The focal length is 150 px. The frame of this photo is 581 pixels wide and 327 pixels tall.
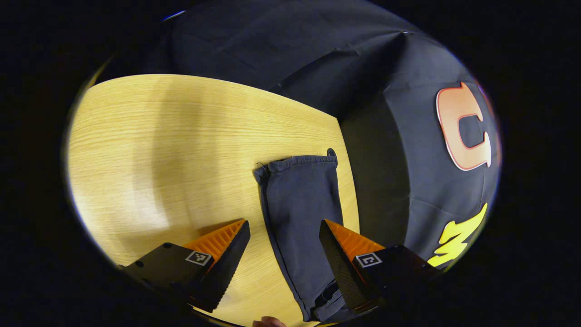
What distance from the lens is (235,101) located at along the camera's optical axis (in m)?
0.170

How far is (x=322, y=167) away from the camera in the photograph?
0.893 feet

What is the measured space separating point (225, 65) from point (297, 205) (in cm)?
55.8

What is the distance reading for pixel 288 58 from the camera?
352 mm

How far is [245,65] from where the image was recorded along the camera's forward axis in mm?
373

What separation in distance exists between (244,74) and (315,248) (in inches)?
23.98

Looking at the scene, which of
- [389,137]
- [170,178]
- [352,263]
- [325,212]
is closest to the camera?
[352,263]

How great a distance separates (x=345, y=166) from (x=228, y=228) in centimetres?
37.4

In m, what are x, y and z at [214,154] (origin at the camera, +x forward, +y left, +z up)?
(0.137, 0.079, 0.015)

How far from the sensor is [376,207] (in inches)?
14.81

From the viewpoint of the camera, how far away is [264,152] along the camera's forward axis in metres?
0.191

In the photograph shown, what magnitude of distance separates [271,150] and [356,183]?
34.3 cm

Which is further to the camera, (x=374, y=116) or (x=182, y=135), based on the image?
(x=374, y=116)

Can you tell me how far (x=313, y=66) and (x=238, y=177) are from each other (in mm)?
481

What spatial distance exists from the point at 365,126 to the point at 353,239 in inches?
15.25

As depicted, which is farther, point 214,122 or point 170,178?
point 214,122

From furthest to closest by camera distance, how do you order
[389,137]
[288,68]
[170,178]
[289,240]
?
[288,68] → [389,137] → [289,240] → [170,178]

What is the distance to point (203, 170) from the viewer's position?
0.410ft

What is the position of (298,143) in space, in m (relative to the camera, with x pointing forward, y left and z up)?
(0.253, -0.016, 0.047)

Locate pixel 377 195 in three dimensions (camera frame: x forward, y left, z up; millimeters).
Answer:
(373, -268, -100)

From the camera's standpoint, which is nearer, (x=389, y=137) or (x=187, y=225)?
(x=187, y=225)

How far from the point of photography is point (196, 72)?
0.352m

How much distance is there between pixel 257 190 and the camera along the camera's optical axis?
6.58 inches
